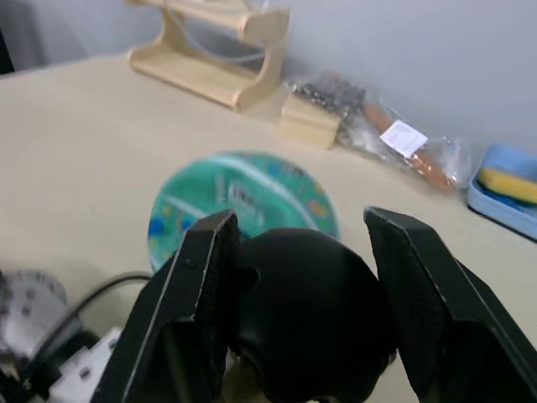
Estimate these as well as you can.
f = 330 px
The white label at pixel (401, 136) sits 55 cm from the camera.
The width of the white label at pixel (401, 136) is 6 cm.
